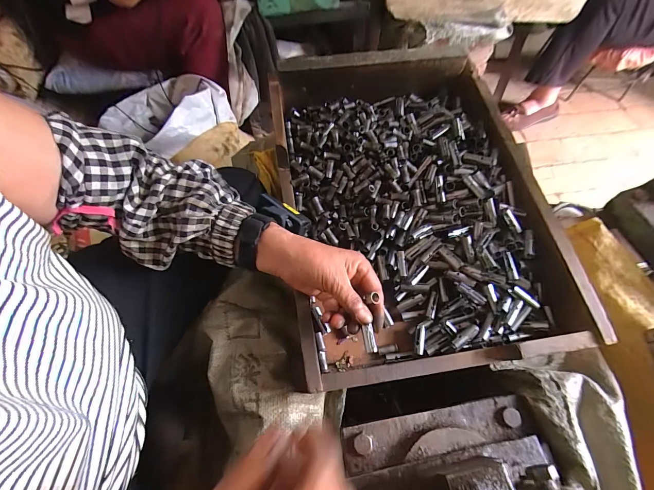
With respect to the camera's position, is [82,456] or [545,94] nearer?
[82,456]

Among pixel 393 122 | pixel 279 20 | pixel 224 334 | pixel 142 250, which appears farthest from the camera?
pixel 279 20

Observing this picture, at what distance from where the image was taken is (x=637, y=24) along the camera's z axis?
941 mm

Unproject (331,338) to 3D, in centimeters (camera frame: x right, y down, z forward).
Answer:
(0.6, 12.2, 41.4)

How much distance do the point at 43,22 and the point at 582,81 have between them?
1.776 meters

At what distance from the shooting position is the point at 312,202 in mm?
453

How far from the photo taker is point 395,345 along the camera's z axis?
406 mm

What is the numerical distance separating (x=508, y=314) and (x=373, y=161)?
26.0cm

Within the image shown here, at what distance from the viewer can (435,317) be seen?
0.415 meters

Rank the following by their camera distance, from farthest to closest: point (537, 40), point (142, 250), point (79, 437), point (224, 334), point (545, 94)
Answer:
point (537, 40) > point (545, 94) > point (224, 334) > point (142, 250) > point (79, 437)

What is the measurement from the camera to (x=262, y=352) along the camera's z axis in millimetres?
406

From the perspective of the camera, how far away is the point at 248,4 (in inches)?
29.85

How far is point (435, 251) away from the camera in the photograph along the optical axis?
42.1 centimetres

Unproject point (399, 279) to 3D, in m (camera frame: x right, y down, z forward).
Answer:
(0.098, 0.046, 0.428)

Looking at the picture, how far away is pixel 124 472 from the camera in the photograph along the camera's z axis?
32.1 cm

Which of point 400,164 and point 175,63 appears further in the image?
point 175,63

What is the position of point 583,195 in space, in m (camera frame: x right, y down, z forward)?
(0.852, -0.165, 1.049)

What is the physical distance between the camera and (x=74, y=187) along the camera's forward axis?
11.33 inches

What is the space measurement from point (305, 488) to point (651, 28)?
1.505m

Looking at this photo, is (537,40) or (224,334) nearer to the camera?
(224,334)

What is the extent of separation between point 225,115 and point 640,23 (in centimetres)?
124.9

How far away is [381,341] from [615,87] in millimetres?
1578

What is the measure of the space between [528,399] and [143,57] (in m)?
1.122
